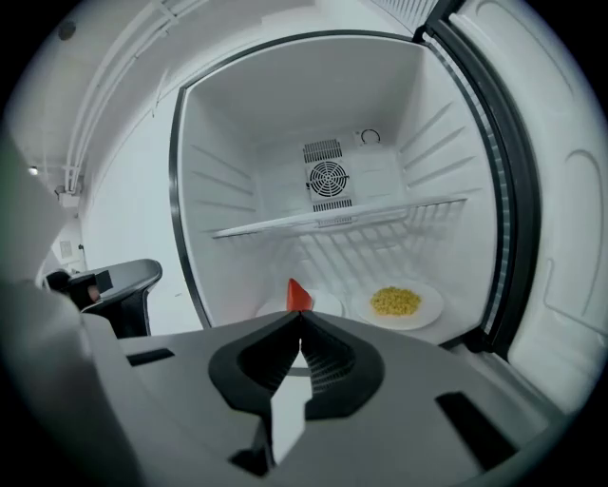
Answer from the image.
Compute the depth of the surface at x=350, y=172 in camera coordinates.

around 29.8 cm

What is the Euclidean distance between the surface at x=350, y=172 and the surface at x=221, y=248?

around 29.9 cm

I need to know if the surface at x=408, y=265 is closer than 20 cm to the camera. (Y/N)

N

